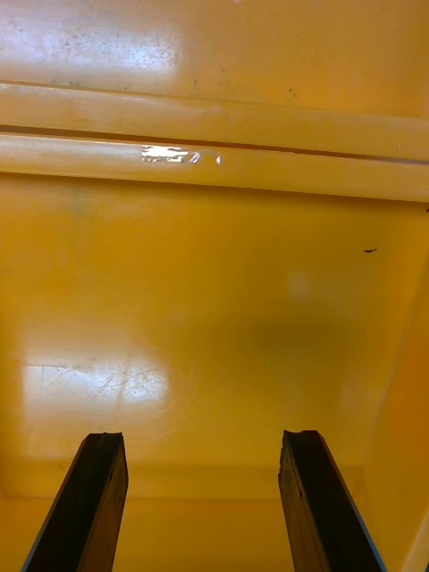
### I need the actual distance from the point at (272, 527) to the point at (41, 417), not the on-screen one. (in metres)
0.205 m

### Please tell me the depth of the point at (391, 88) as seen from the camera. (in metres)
0.188 m

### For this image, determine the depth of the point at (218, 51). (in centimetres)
18.0 cm

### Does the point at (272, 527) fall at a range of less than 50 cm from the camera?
yes

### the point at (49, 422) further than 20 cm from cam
yes

